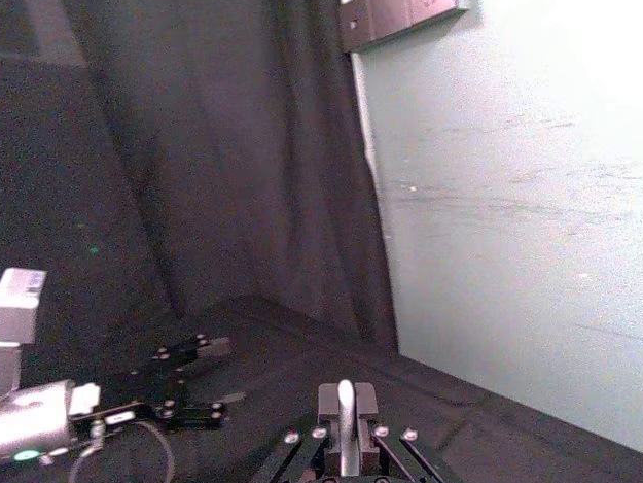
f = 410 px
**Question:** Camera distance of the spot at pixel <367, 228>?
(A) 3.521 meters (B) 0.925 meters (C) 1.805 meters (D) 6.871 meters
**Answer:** (B) 0.925 meters

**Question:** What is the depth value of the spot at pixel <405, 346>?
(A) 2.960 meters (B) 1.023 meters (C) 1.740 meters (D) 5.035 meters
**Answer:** (B) 1.023 meters

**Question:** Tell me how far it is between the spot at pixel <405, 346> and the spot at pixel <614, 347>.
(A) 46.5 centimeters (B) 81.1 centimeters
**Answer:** (A) 46.5 centimeters

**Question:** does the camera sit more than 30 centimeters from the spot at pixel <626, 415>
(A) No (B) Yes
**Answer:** (B) Yes

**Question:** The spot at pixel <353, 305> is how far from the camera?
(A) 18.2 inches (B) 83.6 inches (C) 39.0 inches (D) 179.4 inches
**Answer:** (C) 39.0 inches

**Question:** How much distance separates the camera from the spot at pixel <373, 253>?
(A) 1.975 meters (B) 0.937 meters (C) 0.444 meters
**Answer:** (B) 0.937 meters

